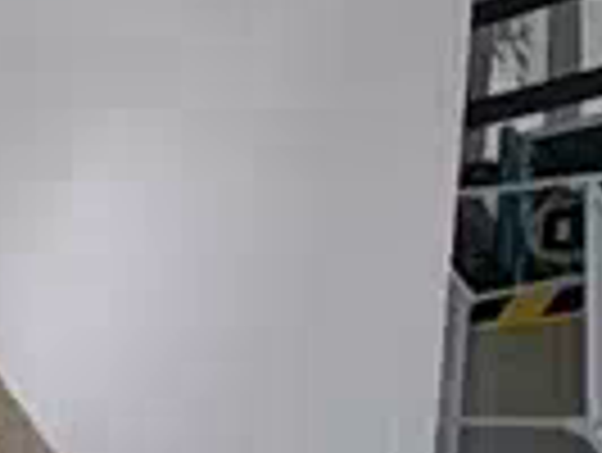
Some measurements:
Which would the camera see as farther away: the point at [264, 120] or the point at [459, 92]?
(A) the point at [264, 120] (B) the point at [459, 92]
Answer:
B
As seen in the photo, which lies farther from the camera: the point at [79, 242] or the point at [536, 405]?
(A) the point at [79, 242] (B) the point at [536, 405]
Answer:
B
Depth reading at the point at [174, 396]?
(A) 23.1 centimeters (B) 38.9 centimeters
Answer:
B
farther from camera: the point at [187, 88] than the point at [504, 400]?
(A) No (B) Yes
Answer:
A
